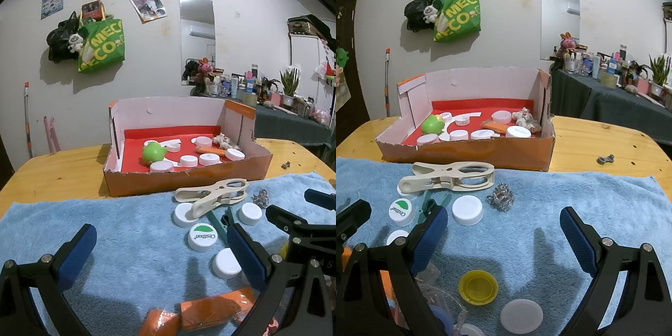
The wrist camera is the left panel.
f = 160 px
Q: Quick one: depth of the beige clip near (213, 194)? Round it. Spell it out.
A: nineteen centimetres
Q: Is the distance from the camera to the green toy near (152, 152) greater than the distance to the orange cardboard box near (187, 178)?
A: yes
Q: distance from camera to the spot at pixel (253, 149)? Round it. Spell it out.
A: twenty-nine centimetres
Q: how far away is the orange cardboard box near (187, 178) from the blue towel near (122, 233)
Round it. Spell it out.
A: eleven centimetres
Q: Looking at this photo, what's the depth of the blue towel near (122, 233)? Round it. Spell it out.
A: seventeen centimetres
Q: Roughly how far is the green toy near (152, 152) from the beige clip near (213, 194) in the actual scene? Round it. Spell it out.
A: thirteen centimetres
